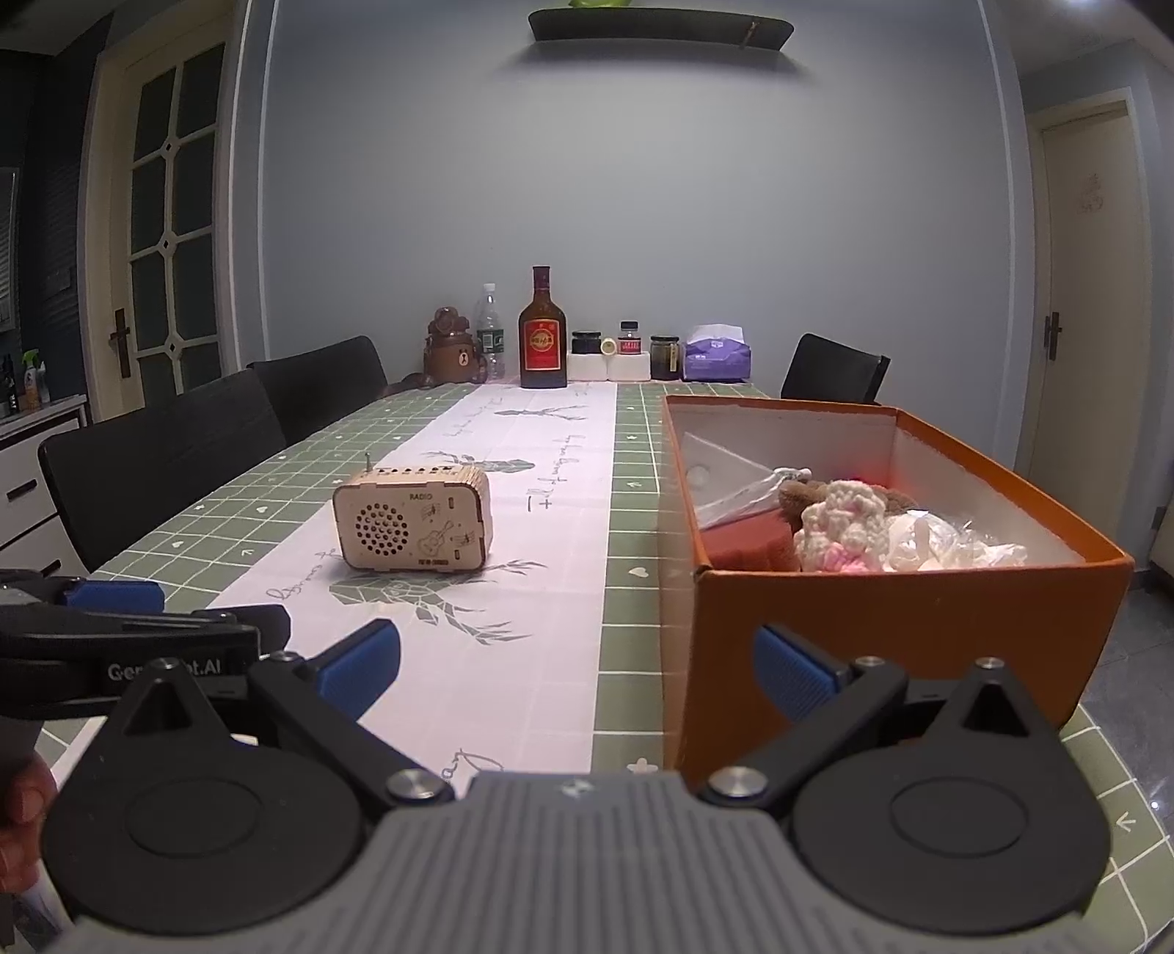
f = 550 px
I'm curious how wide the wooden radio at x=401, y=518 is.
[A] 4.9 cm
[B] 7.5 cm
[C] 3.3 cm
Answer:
B
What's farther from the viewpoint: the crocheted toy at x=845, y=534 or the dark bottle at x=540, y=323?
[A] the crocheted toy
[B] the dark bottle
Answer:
B
